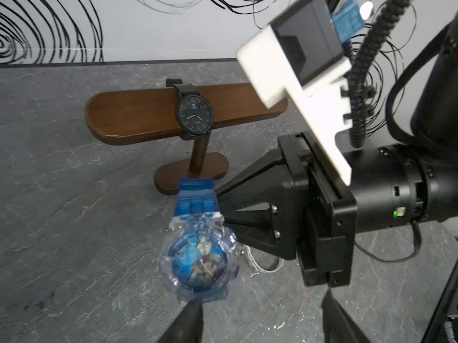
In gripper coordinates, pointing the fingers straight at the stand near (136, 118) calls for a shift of 4.7 in left and 1.6 in up.
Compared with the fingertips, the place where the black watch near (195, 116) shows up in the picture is higher.
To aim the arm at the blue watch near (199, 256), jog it 1.1 in left and 0.5 in up.
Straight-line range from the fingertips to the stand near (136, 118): 7.9 in.
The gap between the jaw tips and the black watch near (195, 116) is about 7.9 in.
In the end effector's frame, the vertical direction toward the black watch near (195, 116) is up.
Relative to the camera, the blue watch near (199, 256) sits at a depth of 4.0 in.
